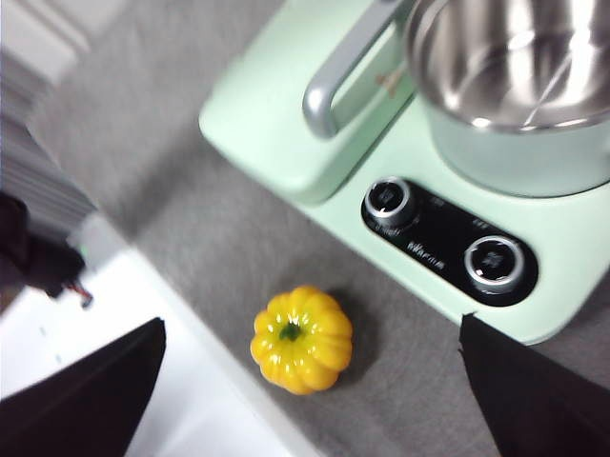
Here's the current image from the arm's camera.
the desk at (x=239, y=228) depth (from camera): 45.3 centimetres
direct distance the desk at (x=239, y=228)–the pumpkin at (x=303, y=340): 17.2 centimetres
camera range to the pumpkin at (x=303, y=340): 31.9 centimetres
depth of pixel (x=110, y=327): 47.5 centimetres
